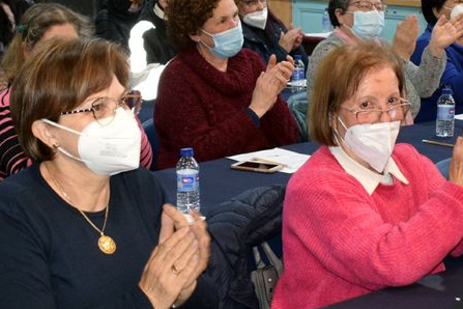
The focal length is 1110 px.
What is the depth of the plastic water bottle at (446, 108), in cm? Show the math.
Edges: (447, 84), (444, 139)
Real span across the line of sight: about 22.6 cm
Apparent span = sqrt((447 - 444)^2 + (139 - 84)^2) = 55 px
Distance = focal length * real span / apparent span = 1110 * 22.6 / 55 = 456.1 cm
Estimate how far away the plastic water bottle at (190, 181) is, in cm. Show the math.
Edges: (187, 147), (187, 215)
Real span across the line of sight: about 21.2 cm
Apparent span = 215 - 147 = 68 px
Distance = focal length * real span / apparent span = 1110 * 21.2 / 68 = 346.1 cm
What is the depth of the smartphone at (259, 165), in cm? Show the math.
Edges: (231, 163), (281, 168)
Real span across the line of sight: about 17.3 cm
Apparent span = sqrt((281 - 231)^2 + (168 - 163)^2) = 50 px
Distance = focal length * real span / apparent span = 1110 * 17.3 / 50 = 384.1 cm
